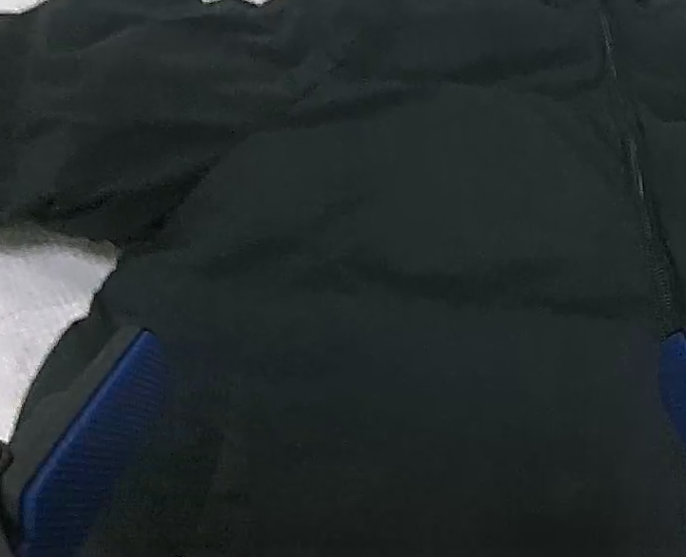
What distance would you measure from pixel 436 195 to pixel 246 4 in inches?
7.74

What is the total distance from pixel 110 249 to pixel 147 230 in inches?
1.45

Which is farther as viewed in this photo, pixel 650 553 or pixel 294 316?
pixel 294 316

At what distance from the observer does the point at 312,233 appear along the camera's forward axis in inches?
10.10

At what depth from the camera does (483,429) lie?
0.203m

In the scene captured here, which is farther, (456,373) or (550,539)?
(456,373)

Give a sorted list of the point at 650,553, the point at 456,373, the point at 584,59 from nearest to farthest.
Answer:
the point at 650,553 → the point at 456,373 → the point at 584,59

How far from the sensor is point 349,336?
228 mm

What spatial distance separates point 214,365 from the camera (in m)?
0.224

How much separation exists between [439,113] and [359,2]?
10.2 cm

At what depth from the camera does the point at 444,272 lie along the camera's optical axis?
246 mm

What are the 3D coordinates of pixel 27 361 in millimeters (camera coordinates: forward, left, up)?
(264, 159, -49)

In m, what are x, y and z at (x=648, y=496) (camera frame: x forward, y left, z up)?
(0.180, -0.104, -0.083)

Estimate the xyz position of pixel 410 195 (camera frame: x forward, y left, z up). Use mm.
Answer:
(270, -31, 39)

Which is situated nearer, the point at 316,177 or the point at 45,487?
the point at 45,487

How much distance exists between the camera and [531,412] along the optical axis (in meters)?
0.206

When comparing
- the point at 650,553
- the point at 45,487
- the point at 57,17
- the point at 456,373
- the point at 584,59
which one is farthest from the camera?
the point at 584,59

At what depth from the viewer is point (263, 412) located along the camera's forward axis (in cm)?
21.3

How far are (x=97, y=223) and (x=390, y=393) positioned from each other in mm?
165

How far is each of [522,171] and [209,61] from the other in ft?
0.590

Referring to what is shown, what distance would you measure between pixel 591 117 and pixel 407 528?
0.828ft

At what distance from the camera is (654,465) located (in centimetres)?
18.7

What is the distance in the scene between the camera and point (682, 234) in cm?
26.1
